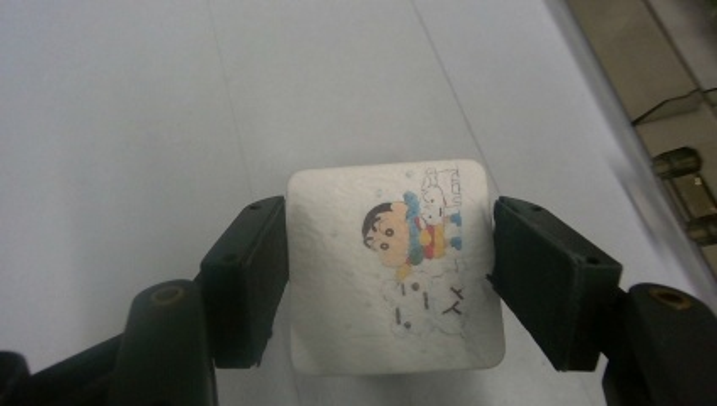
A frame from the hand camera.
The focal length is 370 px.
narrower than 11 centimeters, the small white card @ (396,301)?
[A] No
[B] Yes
[B] Yes
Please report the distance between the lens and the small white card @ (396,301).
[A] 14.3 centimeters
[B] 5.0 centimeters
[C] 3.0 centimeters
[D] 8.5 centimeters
[D] 8.5 centimeters
